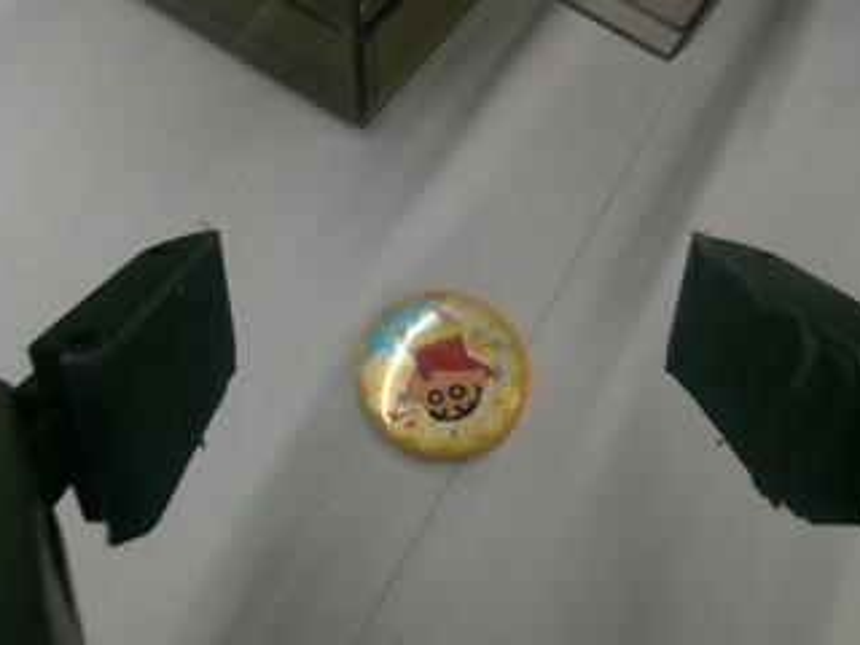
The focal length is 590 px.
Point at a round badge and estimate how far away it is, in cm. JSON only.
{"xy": [439, 366], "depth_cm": 14.7}
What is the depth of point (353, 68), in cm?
15.9
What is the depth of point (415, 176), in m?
0.173
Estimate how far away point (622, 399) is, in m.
0.153
